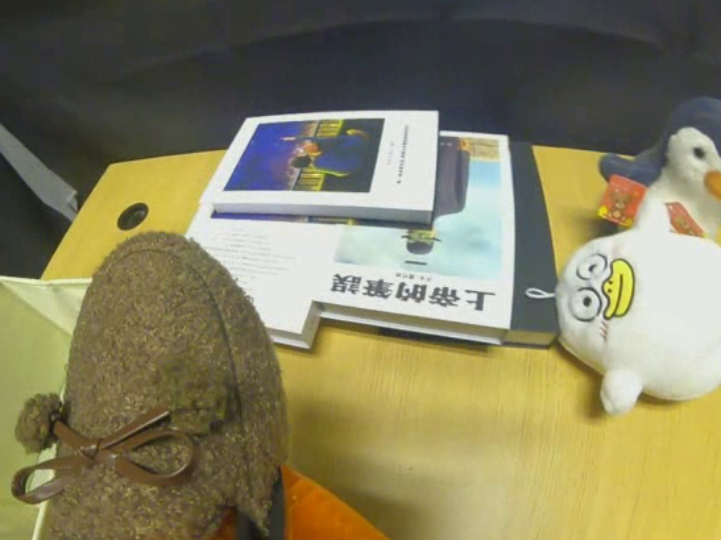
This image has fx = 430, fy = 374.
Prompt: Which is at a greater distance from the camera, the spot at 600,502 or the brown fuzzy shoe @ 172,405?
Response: The spot at 600,502

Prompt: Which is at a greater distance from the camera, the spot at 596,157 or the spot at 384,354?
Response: The spot at 596,157

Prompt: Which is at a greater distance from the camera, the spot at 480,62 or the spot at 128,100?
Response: The spot at 128,100

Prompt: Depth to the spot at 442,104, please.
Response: 23.1 inches

